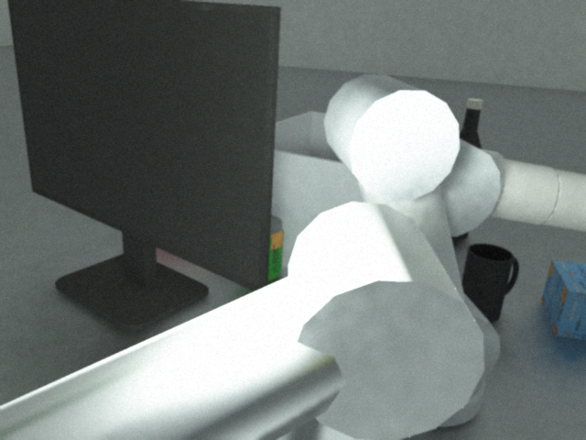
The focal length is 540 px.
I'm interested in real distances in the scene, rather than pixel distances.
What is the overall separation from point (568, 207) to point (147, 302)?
0.615 metres

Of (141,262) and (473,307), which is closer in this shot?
(473,307)

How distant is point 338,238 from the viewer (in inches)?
13.18

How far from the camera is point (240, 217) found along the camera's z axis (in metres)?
0.695

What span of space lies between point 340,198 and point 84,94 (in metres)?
0.442

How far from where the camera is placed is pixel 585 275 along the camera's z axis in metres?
0.872

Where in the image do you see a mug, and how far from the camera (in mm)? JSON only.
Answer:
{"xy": [489, 278], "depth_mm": 843}

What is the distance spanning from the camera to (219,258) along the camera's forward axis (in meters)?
0.742

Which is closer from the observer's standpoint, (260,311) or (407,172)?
(260,311)

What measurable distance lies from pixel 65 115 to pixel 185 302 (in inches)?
14.37

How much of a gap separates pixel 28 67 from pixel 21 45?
1.48 inches

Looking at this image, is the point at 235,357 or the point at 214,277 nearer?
the point at 235,357

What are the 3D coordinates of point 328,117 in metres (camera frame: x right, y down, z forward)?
(0.039, -0.114, 0.598)

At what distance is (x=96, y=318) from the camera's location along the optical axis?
0.819 m

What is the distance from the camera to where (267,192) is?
655 mm

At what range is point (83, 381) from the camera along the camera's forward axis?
27.1 centimetres

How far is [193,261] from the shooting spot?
0.779 m

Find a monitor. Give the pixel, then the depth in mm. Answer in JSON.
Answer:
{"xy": [153, 139], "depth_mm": 760}

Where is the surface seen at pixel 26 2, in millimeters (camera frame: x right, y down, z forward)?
(-429, -350, 861)
